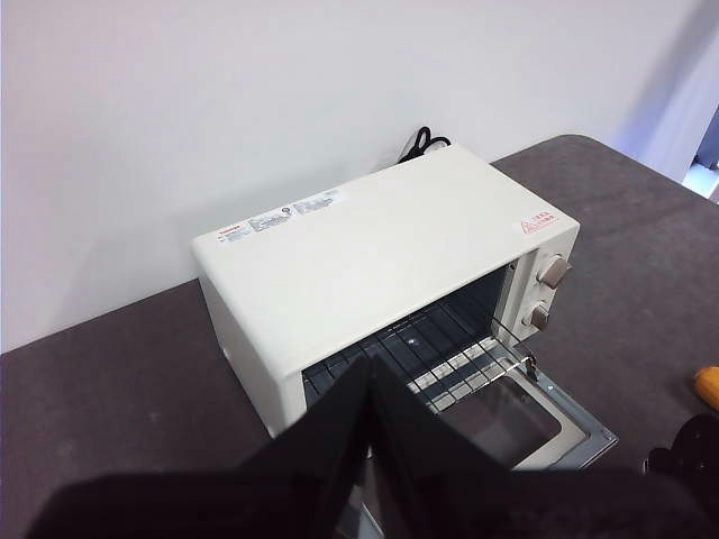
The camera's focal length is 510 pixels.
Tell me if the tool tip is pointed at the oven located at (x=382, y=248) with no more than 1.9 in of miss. nope
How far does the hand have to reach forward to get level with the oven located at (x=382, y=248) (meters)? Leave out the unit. 0.385
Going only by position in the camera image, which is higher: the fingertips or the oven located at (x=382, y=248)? the oven located at (x=382, y=248)
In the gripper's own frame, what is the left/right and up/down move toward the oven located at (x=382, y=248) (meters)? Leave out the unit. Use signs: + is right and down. [0.013, 0.089]
